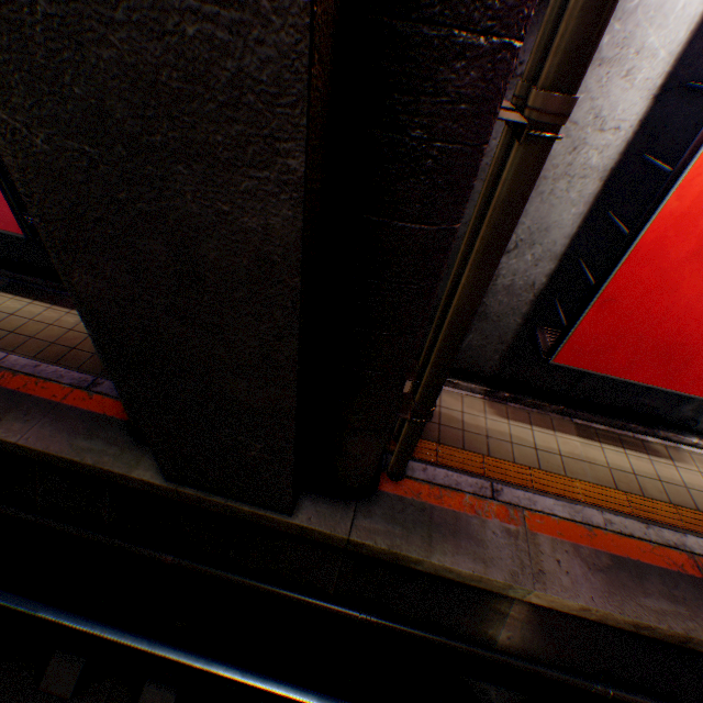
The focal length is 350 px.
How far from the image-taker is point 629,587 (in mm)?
3812

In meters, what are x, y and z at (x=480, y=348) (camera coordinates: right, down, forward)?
(1.91, -0.04, 5.21)

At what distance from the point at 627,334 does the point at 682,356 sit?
676mm

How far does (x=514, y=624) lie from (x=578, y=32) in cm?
532

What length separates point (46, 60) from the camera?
1449mm

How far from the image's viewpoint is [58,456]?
4113mm

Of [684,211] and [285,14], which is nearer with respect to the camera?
[285,14]

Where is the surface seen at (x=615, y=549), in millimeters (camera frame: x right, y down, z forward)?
(3074, 2307, 4090)

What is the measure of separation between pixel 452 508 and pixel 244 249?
3.81m

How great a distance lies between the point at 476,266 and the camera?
95.3 inches

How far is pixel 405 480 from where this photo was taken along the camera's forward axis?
173 inches

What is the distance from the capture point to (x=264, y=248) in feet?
5.90

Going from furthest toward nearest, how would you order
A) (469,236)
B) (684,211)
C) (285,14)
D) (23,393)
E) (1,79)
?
(23,393) → (684,211) → (469,236) → (1,79) → (285,14)

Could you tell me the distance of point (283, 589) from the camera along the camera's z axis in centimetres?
420

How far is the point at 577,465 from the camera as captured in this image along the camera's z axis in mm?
4875

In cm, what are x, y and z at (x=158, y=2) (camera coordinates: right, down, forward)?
(-68, -124, 125)

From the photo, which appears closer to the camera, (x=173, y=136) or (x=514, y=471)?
(x=173, y=136)

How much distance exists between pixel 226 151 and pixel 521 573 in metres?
4.61

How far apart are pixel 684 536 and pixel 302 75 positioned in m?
6.17

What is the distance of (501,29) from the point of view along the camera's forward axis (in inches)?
56.2

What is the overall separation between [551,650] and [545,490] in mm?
1764

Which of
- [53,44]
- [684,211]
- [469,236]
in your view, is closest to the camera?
[53,44]
